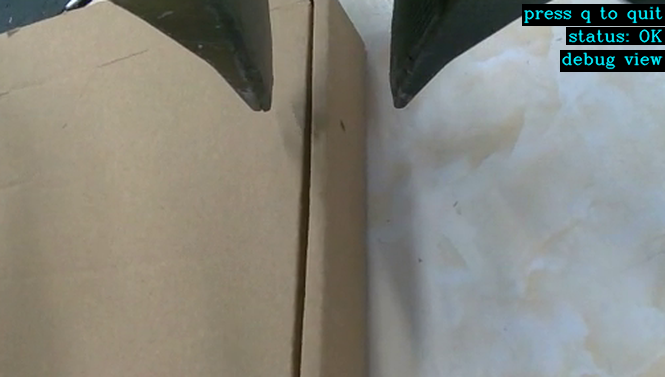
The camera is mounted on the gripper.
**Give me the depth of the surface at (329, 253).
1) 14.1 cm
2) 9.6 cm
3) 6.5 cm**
1)

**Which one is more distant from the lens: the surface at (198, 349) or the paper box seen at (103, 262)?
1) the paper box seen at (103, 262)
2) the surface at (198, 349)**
1)

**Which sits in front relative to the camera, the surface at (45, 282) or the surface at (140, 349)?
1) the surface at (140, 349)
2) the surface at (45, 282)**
1)

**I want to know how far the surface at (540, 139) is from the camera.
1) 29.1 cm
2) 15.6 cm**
2)

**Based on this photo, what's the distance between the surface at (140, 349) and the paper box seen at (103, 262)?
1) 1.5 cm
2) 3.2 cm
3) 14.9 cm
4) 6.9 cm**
2)

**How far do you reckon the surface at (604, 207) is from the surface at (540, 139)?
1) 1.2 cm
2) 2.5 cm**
2)

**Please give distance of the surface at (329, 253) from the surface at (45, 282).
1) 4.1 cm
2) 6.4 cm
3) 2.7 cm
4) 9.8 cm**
4)

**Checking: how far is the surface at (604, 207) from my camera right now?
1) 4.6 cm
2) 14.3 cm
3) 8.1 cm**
2)

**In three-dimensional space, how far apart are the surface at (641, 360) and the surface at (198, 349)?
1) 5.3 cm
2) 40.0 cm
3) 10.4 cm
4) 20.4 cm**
3)

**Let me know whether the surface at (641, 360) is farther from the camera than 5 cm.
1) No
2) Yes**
2)

